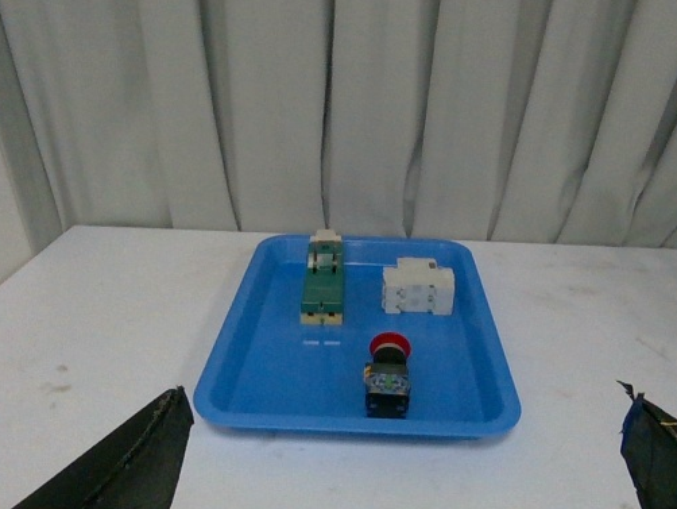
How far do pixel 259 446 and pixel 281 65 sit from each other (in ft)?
1.40

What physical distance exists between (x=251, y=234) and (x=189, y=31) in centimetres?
26.4

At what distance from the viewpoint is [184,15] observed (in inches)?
24.19

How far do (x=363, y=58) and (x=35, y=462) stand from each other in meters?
0.50

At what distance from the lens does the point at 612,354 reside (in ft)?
1.73

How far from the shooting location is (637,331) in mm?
562

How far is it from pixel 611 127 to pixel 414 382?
394mm

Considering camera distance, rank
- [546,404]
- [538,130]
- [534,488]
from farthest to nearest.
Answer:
[538,130] > [546,404] > [534,488]

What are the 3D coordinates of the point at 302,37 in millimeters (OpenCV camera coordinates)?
(-40, -243, 615)

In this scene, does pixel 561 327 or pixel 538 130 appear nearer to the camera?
pixel 561 327

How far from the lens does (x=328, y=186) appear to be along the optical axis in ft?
2.35

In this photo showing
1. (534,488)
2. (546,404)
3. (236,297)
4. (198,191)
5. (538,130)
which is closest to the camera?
(534,488)

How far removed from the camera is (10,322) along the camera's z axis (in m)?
0.58

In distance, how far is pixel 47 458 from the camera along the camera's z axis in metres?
0.41

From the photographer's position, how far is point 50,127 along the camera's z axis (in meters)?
0.69

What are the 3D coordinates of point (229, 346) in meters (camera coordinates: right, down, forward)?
(-0.097, 0.083, 0.482)

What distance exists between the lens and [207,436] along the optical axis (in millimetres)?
429

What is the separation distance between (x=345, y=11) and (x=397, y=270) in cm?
28.3

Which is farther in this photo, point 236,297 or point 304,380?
point 236,297

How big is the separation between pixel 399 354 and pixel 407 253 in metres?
0.22

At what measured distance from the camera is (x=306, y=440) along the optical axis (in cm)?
42.6

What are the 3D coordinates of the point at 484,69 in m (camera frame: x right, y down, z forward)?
(0.165, -0.208, 0.612)
